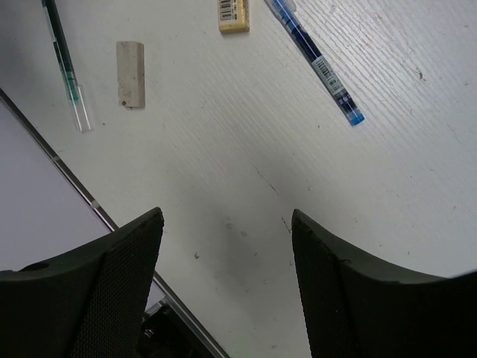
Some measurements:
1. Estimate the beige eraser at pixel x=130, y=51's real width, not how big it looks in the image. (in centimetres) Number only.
2.2
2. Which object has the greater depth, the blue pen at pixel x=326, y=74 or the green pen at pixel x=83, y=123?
green pen
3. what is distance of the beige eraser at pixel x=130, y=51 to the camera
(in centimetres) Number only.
24.7
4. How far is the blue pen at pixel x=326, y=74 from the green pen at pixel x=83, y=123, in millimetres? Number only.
230
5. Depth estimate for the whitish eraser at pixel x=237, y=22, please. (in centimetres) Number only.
21.8
